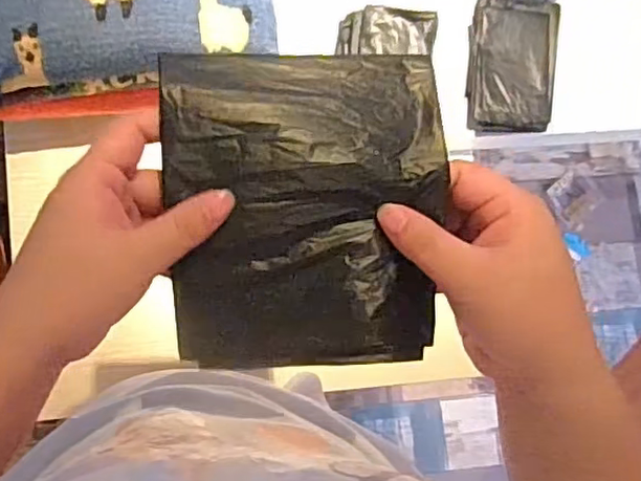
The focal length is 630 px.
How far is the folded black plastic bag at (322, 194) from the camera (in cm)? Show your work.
Endpoints: (305, 55), (305, 368)
Actual size ≈ 16.6 cm
Apparent size = 368 - 55 = 313 px
Depth = focal length × actual size / apparent size = 630 × 16.6 / 313 = 33.4 cm
